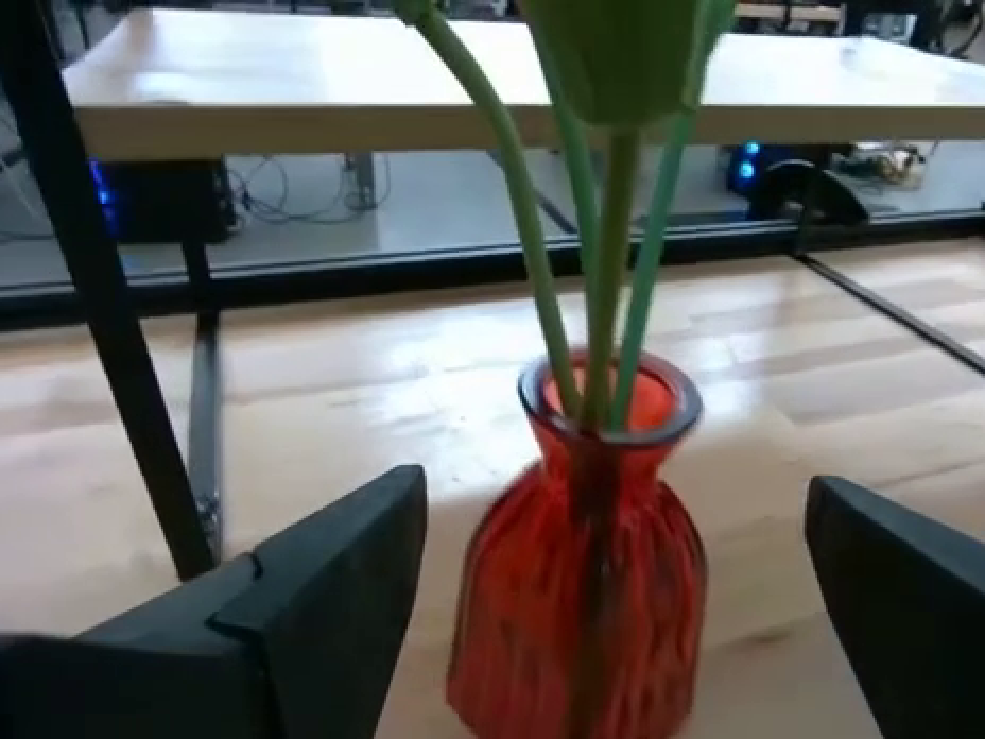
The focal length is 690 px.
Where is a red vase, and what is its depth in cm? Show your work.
Location: (572, 672)
Opposite edges: (469, 547), (706, 575)
Size in the image = √((706 - 469)² + (575 - 547)²) = 239 px
Physical size ≈ 5.7 cm
Distance from the camera = focal length · physical size / size in the image = 690 · 5.7 / 239 = 16.5 cm
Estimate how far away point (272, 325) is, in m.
0.375
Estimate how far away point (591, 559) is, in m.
0.145
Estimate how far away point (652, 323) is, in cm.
40.9
